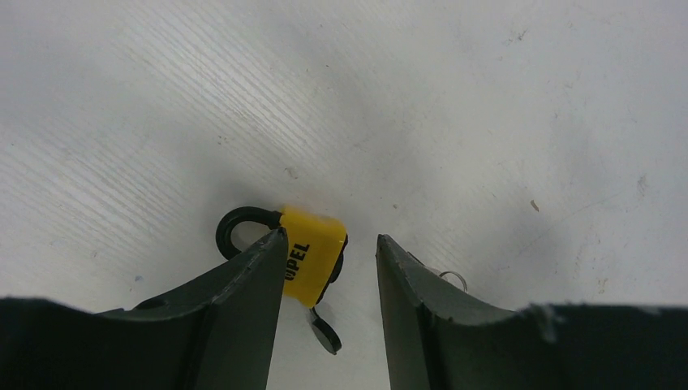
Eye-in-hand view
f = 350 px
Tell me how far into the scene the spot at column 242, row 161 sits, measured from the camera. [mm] roughly 190 mm
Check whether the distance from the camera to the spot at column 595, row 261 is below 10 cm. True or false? false
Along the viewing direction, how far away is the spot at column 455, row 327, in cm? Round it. roughly 5 cm
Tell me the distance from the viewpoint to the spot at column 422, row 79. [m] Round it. roughly 0.22 m
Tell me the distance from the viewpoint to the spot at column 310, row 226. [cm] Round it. roughly 18 cm
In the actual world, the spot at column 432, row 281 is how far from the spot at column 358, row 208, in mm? roughly 129 mm
